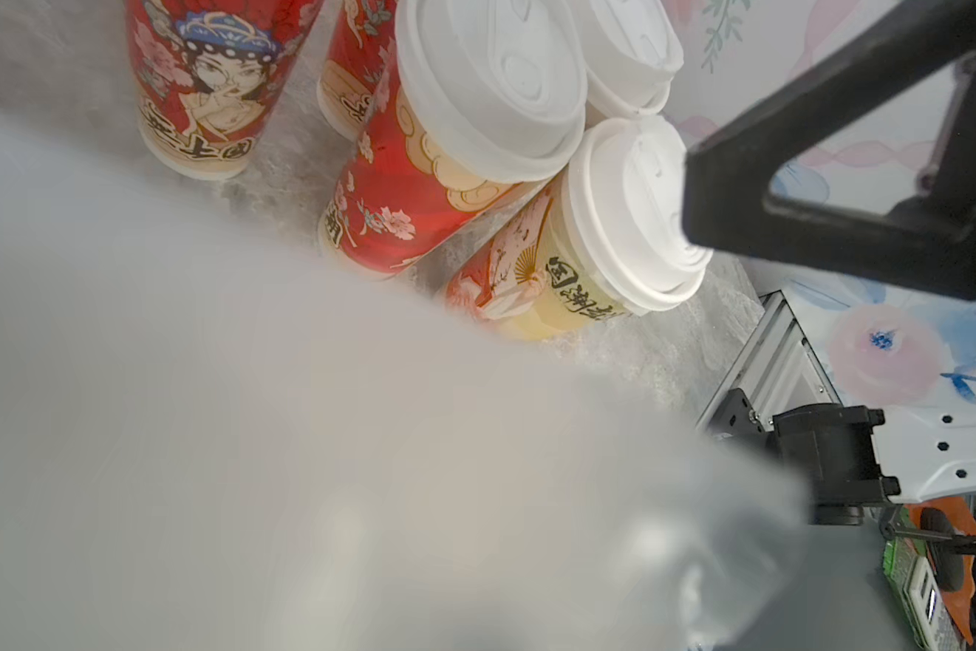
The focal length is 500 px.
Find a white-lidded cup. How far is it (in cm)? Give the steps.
Position in the image: (591, 256)
Endpoints: (537, 194), (662, 310)
Size in the image = √((662 − 537)² + (310 − 194)²) = 171 px
Real size ≈ 8.0 cm
Distance = focal length × real size / size in the image = 500 × 8.0 / 171 = 23.4 cm
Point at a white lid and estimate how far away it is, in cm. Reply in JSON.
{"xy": [488, 41], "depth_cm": 17.9}
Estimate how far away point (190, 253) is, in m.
0.274
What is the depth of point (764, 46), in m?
0.565
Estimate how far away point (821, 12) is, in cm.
52.0
